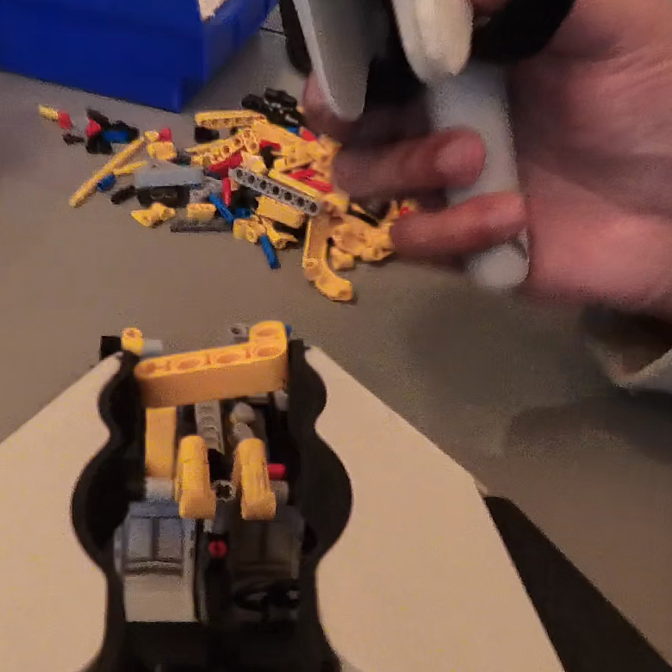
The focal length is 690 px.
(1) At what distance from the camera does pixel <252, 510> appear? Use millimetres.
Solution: 175 mm, roughly.
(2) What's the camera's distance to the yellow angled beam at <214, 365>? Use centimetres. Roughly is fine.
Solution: I'd estimate 13 cm.
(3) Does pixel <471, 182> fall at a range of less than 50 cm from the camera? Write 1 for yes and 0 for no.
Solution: 1
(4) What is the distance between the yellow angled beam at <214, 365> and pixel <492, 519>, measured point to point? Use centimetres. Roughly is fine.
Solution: Just about 6 cm.
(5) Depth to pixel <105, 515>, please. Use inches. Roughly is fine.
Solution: It's about 4 in away.
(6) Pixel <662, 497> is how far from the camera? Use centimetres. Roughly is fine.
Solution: About 29 cm.
